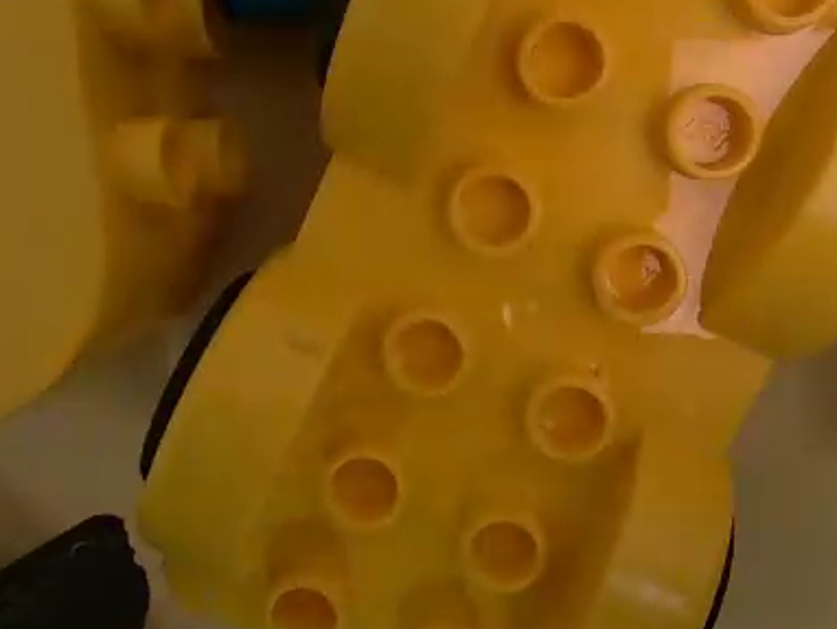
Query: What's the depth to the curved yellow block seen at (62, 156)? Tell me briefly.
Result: Roughly 7.7 cm from the viewpoint.
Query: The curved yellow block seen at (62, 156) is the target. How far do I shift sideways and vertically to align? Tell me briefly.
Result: About 4.0 cm to the left and 4.7 cm up.
